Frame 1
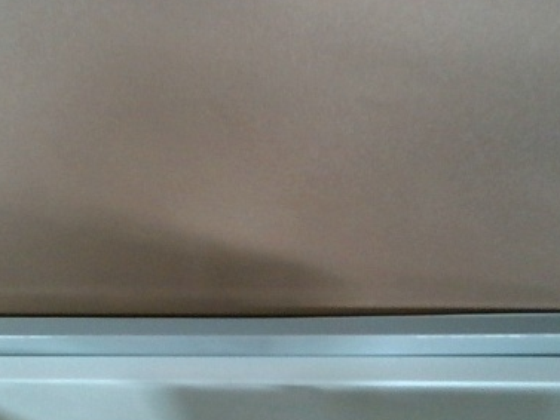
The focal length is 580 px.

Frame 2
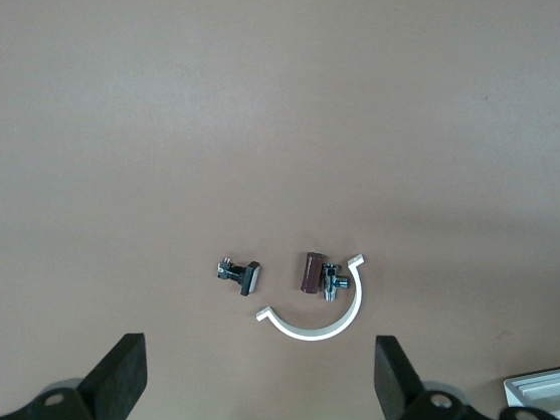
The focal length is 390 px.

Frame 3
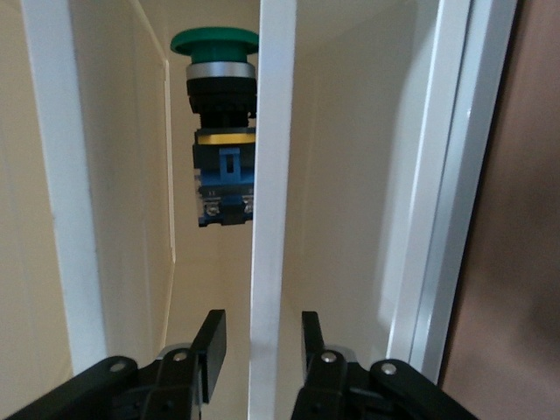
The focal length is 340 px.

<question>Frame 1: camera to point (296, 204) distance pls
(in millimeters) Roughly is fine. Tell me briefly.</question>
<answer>Close to 179 mm.</answer>
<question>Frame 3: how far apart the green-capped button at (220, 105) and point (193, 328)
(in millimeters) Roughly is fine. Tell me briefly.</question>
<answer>About 242 mm, straight-line.</answer>
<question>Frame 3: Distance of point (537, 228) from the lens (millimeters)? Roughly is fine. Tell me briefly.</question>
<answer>120 mm or so.</answer>
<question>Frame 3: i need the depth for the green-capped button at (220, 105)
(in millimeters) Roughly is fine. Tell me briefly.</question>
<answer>About 135 mm from the camera.</answer>
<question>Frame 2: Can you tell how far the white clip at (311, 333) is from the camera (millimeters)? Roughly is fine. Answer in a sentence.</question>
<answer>It's roughly 642 mm from the lens.</answer>
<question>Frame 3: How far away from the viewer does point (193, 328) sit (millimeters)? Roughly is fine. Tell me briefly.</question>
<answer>Roughly 315 mm from the viewpoint.</answer>
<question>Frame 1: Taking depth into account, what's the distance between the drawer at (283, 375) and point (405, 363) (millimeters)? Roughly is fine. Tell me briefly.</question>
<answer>38 mm or so.</answer>
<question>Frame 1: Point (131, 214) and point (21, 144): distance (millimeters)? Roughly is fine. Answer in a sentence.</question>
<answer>My estimate is 39 mm.</answer>
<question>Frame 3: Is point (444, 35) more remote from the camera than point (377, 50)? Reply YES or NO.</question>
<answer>NO</answer>
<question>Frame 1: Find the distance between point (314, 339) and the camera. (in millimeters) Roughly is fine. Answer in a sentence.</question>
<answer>It's 184 mm away.</answer>
